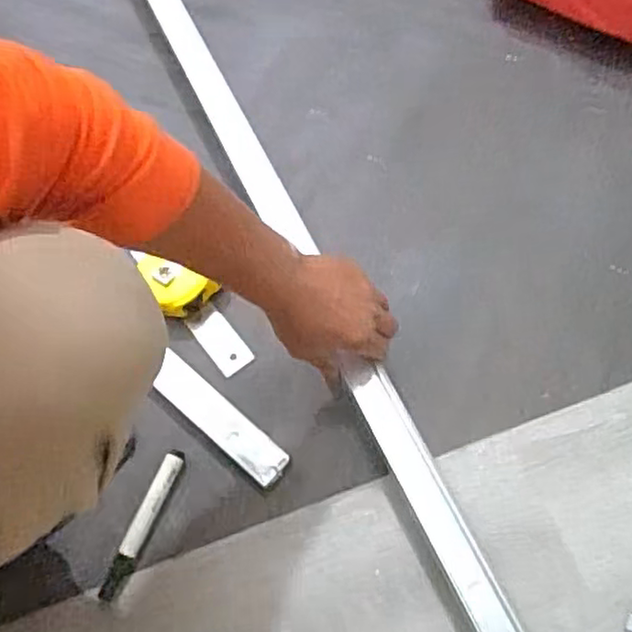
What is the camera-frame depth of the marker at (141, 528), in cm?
62.2
